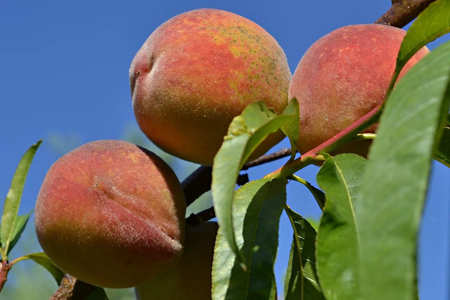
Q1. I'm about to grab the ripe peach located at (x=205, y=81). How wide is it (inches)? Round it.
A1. 3 in

